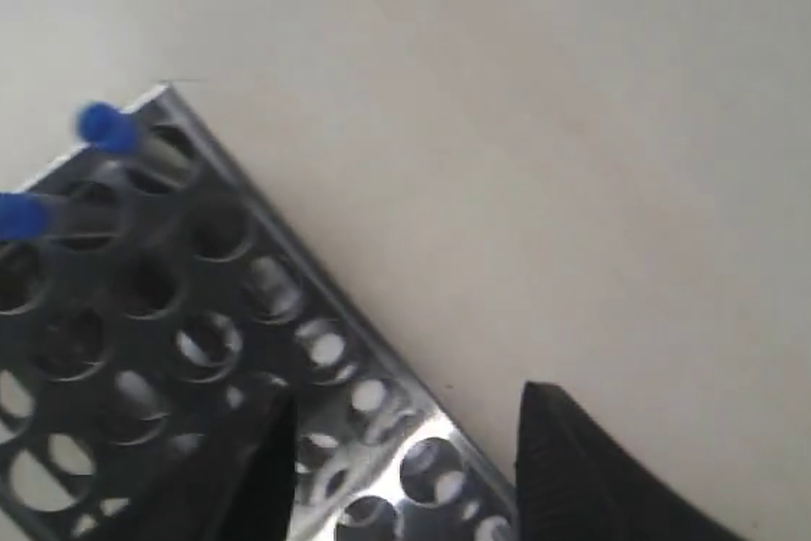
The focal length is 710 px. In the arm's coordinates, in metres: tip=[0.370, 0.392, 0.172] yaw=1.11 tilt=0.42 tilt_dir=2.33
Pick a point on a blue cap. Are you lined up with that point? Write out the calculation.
Blue cap: at (104, 127)
Spot straight below the gripper: (354, 359)
Error right in the picture ≈ -0.067 m
Error up in the picture ≈ 0.061 m
Picture right, in the arm's axes = (cos(yaw), sin(yaw)) = (cos(1.11), sin(1.11)) = (0.445, 0.896)
Picture up, in the arm's axes = (-sin(yaw), cos(yaw)) = (-0.896, 0.445)
Move = error right * picture right + error up * picture up = -0.067 * (0.445, 0.896) + 0.061 * (-0.896, 0.445) = (-0.084, -0.033) m
New position = tip + move = (0.370, 0.392) + (-0.084, -0.033) = (0.286, 0.359) m
Distance to move = sqrt((-0.084)^2 + (-0.033)^2) = 0.090 m
Lined up (within 0.02 m)? 0.090 >= 0.02, so no
